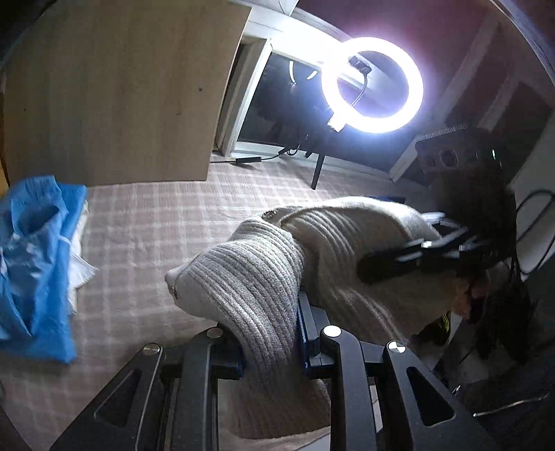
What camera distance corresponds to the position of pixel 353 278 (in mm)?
119

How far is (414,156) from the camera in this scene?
81.9 centimetres

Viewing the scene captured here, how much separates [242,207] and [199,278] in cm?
37.1

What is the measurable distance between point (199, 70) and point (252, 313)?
0.41 metres

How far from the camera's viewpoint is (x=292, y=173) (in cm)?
61.9

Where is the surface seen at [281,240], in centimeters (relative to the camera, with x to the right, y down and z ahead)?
(0.3, 0.4, 11.3)

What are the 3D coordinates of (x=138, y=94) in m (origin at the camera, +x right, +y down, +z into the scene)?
(-0.246, -0.248, 0.261)

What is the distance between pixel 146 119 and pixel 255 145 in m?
0.36

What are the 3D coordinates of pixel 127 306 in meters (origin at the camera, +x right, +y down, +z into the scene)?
(-0.216, 0.108, 0.241)

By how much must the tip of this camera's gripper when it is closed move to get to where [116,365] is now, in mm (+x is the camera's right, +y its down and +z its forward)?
(-215, 143, 52)

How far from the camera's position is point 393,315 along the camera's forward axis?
0.11m

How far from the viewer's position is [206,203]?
423 millimetres

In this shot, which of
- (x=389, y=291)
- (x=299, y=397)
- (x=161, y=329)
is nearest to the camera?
(x=299, y=397)

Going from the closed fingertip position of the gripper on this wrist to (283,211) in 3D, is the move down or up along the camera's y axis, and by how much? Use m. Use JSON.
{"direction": "up", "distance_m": 0.047}

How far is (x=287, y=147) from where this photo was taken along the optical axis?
0.64m

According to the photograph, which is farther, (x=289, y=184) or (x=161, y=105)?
(x=289, y=184)

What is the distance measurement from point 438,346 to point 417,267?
1.776 ft

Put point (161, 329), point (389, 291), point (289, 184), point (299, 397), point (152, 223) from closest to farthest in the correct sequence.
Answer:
point (299, 397), point (389, 291), point (161, 329), point (152, 223), point (289, 184)

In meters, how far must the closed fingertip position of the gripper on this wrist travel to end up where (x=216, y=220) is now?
0.30

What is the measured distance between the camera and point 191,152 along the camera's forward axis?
39.7 cm

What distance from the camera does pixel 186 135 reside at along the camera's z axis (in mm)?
365

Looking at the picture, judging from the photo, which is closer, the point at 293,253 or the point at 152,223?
the point at 293,253

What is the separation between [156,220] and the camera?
349 millimetres

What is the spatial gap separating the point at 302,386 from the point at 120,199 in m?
0.43

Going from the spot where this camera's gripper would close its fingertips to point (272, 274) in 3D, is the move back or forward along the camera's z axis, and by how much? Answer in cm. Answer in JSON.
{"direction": "back", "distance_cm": 3.5}

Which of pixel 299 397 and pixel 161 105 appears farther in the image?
pixel 161 105

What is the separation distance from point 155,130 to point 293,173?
1.342 ft
